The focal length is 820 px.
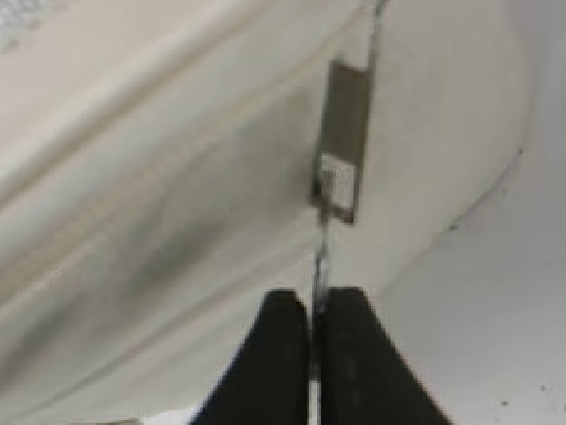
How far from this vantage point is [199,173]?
0.347 feet

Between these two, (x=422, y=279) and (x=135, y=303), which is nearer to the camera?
(x=135, y=303)

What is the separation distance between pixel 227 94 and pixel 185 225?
0.024 m

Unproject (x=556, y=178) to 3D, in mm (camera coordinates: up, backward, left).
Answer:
(8, -186, -63)

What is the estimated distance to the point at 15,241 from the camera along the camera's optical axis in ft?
0.316

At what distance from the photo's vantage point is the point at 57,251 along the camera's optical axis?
0.101 metres

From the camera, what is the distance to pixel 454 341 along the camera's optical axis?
187 millimetres

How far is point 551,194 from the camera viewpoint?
186mm

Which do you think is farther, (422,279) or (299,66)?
(422,279)

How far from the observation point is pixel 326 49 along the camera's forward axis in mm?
104

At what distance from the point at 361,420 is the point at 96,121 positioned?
4.3 cm

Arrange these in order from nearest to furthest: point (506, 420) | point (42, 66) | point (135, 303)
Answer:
point (42, 66) < point (135, 303) < point (506, 420)

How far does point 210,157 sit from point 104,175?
0.015m

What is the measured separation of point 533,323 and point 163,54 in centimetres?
12.2

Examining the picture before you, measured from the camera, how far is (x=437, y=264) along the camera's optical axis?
0.629 ft

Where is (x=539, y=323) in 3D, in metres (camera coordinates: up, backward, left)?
(-0.025, -0.182, -0.057)

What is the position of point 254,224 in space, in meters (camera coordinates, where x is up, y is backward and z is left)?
(-0.002, -0.126, 0.004)

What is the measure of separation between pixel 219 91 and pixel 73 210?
0.022 meters

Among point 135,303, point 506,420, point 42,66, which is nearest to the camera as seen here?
point 42,66

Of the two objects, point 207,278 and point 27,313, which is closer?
point 27,313

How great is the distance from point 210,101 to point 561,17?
0.416ft

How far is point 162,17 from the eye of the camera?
9.1 centimetres

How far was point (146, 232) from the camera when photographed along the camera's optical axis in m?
0.109
